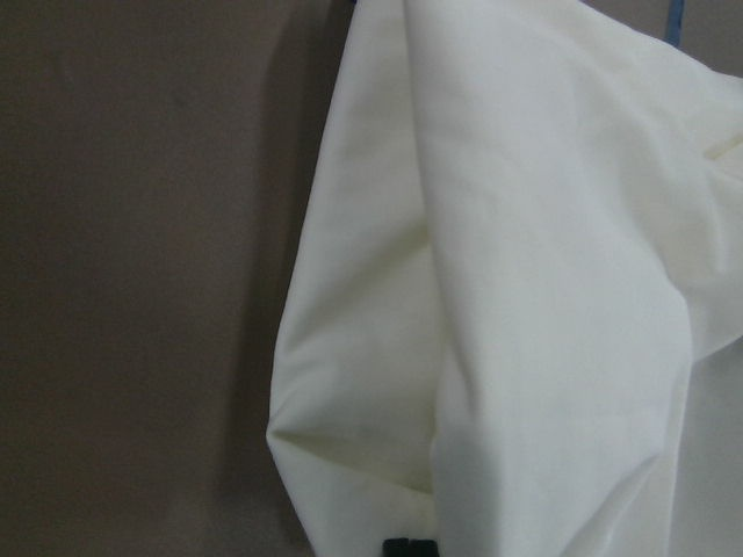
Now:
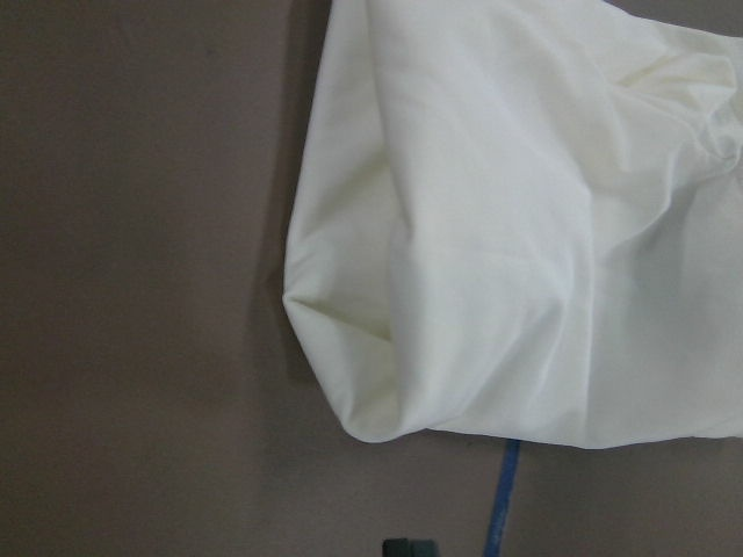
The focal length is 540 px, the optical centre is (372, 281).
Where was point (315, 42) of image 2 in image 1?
[324, 92]
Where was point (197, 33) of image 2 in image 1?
[166, 75]
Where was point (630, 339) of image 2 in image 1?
[718, 476]
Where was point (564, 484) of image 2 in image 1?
out of view
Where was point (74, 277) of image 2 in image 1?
out of view
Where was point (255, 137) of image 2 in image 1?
[237, 214]
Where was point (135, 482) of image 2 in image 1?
out of view
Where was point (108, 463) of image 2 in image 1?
out of view
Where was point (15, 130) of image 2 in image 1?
out of view
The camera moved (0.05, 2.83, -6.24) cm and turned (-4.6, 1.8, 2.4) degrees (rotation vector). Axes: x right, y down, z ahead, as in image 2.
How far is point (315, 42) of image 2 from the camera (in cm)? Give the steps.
Same point in image 1: (324, 92)
Lens distortion: small
Corrected for the turn = (324, 92) rotated by (4.6, -1.8, -2.4) degrees = (296, 44)
Parallax in x = 296 - 315 = -19 px
Pixels from centre = 296 - 372 = -76 px
Depth = (focal length · move right - pixels from centre · move ahead) / parallax = (540 · 0.05 - (-76) · (-6.24)) / (-19) = (27 - 474.24) / (-19) = -447.24 / (-19) = 23.5 cm
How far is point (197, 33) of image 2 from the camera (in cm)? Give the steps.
Same point in image 1: (166, 75)
Lens distortion: small
Corrected for the turn = (166, 75) rotated by (4.6, -1.8, -2.4) degrees = (129, 30)
Parallax in x = 129 - 197 = -68 px
Pixels from centre = 129 - 372 = -243 px
Depth = (focal length · move right - pixels from centre · move ahead) / parallax = (540 · 0.05 - (-243) · (-6.24)) / (-68) = (27 - 1516.32) / (-68) = -1489.32 / (-68) = 21.9 cm
